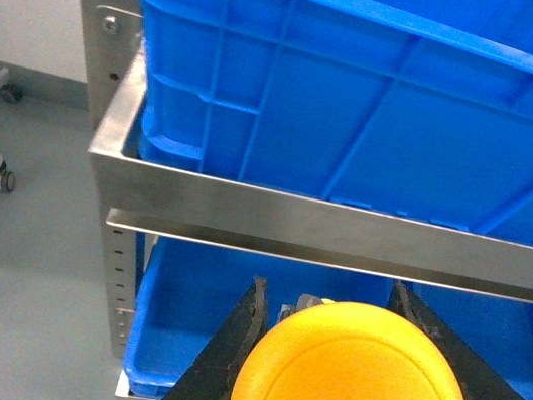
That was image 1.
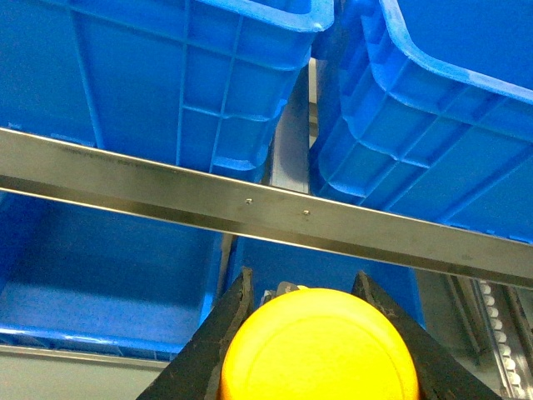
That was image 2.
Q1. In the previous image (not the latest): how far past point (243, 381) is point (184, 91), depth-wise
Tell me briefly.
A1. by 0.17 m

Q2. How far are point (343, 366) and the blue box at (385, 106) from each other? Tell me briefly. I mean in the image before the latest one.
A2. It comes to 0.19 m.

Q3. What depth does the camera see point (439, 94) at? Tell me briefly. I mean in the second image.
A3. The depth is 0.22 m.

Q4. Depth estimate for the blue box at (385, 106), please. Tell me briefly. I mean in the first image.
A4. The camera is 0.23 m from the blue box at (385, 106).

